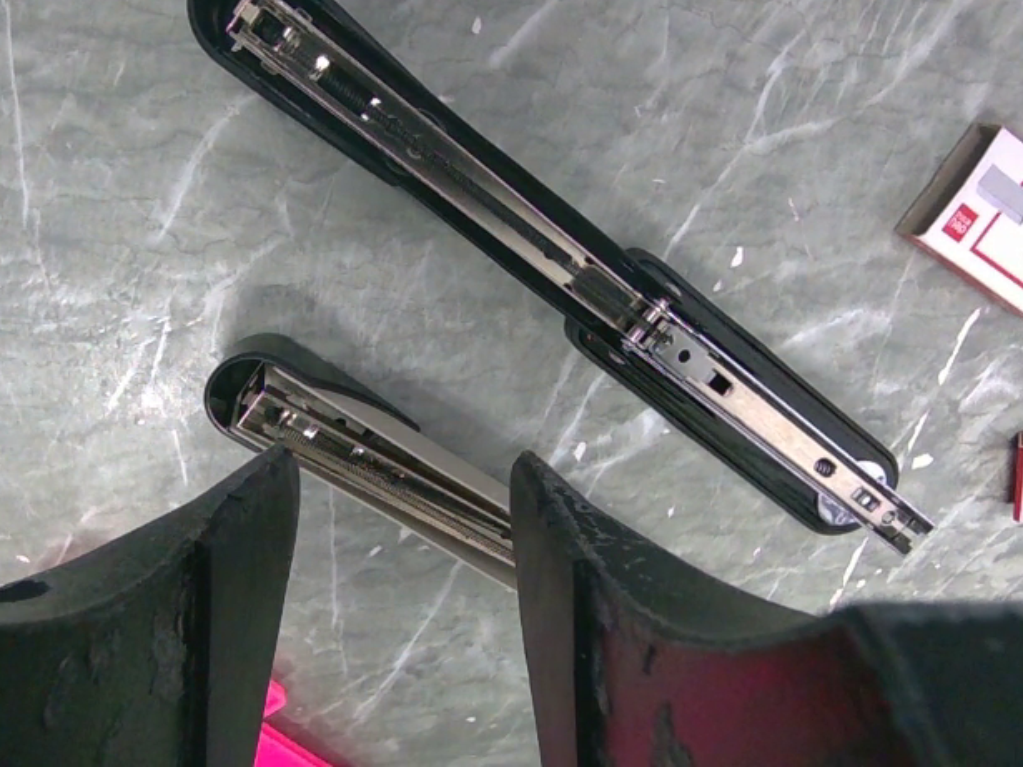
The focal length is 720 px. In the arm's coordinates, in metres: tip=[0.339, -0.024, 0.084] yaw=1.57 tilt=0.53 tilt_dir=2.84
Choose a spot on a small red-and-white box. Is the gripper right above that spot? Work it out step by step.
Small red-and-white box: pixel (1000, 218)
Where the gripper would land: (370, 333)
Gap right in the image ≈ 0.202 m
Gap up in the image ≈ 0.034 m
Image right, in the arm's axes = (cos(yaw), sin(yaw)) = (cos(1.57), sin(1.57)) = (0.001, 1.000)
Image up, in the arm's axes = (-sin(yaw), cos(yaw)) = (-1.000, 0.001)
Move = gap right × image right + gap up × image up = 0.202 × (0.001, 1.000) + 0.034 × (-1.000, 0.001) = (-0.034, 0.202) m
Target = tip + move = (0.339, -0.024) + (-0.034, 0.202) = (0.305, 0.178) m
Distance to move = √((-0.034)² + 0.202²) = 0.205 m
Lined up (within 0.02 m)? 0.205 ≥ 0.02, so no
